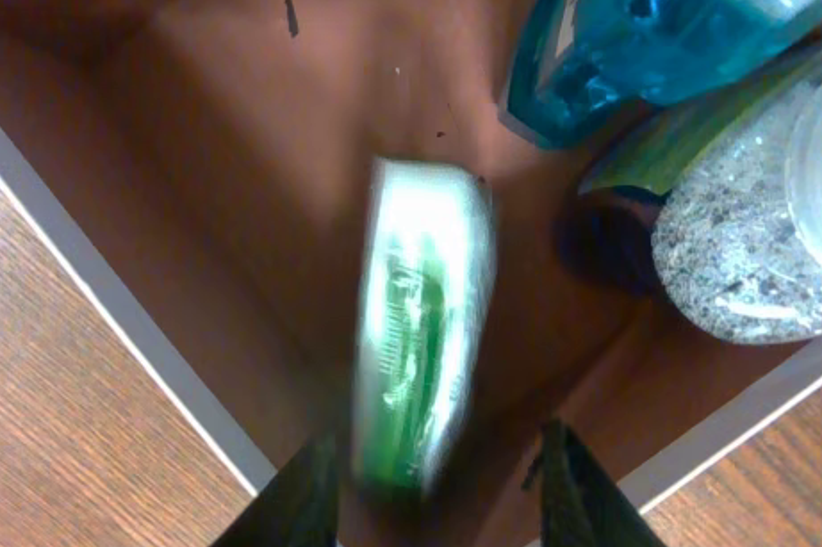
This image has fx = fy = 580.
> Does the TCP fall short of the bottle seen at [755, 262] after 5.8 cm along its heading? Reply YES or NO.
NO.
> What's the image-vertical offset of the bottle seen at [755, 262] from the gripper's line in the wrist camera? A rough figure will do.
Just 2 cm up.
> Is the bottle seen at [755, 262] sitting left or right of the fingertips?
Right, that's it.
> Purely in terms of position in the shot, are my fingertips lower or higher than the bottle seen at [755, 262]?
The fingertips are lower in the shot.
